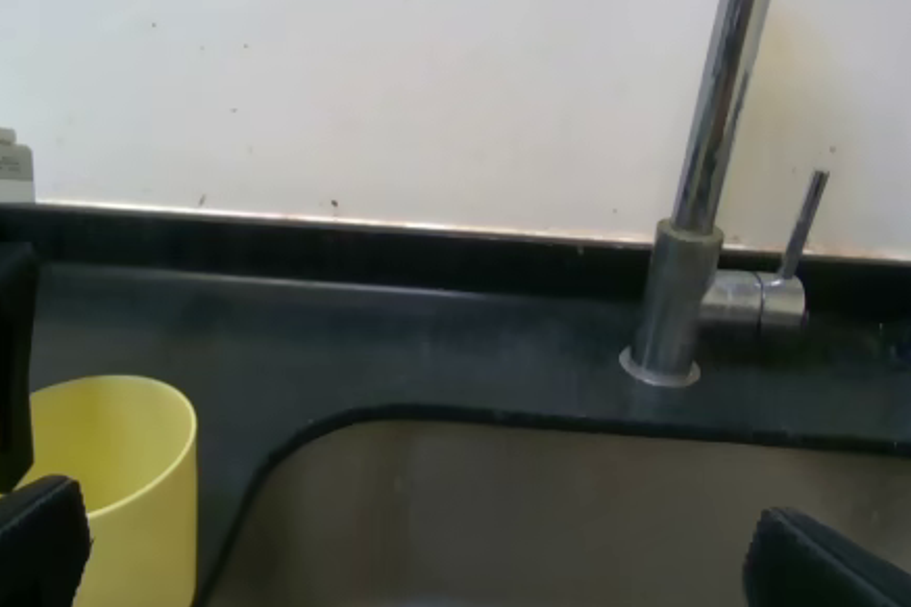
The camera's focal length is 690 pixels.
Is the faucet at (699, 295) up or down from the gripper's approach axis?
down

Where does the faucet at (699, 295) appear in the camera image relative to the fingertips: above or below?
above

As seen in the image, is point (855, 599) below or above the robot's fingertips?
below

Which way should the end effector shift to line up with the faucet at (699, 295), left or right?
right

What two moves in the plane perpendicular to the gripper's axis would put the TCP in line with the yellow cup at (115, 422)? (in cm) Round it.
12 cm left; 9 cm down

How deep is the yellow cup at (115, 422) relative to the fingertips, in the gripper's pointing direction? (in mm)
131 mm

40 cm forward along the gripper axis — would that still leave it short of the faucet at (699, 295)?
no

